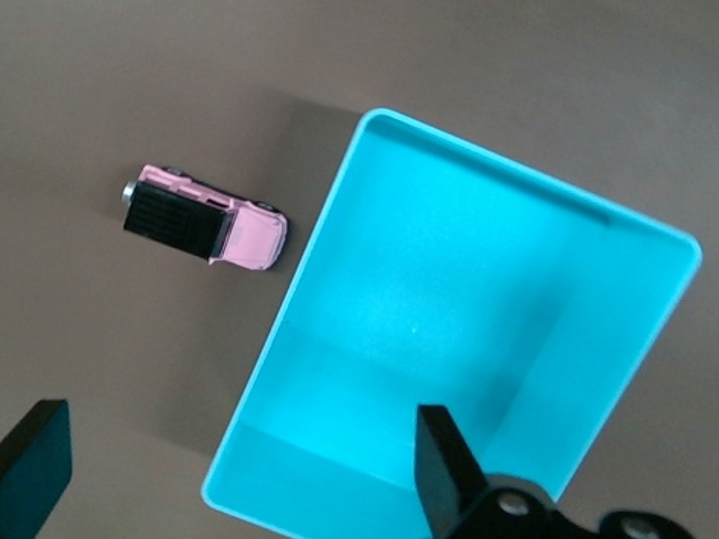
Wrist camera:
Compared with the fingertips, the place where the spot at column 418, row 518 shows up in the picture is lower.
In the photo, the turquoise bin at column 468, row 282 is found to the right of the gripper.
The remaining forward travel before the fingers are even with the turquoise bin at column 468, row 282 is 33 centimeters.
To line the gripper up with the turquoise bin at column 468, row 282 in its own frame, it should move 17 centimeters right and 5 centimeters down.
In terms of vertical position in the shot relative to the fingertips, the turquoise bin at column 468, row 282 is further up.
